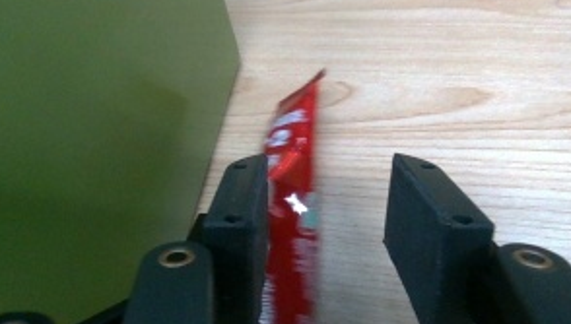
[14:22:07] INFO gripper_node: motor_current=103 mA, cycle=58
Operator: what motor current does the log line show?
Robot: the log shows a motor current of 103 mA.
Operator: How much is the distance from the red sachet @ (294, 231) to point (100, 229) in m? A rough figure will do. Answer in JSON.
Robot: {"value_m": 0.04}
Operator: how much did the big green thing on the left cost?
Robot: can't tell from a photo
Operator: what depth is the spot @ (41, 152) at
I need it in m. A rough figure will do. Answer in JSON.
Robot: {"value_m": 0.07}
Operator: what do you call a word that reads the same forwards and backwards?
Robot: a palindrome
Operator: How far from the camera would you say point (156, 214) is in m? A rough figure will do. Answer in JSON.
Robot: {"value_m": 0.11}
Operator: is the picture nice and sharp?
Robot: no, it's rather soft and blurry, so the fine print can't be read.
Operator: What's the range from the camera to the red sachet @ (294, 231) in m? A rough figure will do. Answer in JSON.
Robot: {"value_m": 0.10}
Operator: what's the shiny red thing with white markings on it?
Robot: it looks like a slim red packet or sachet.
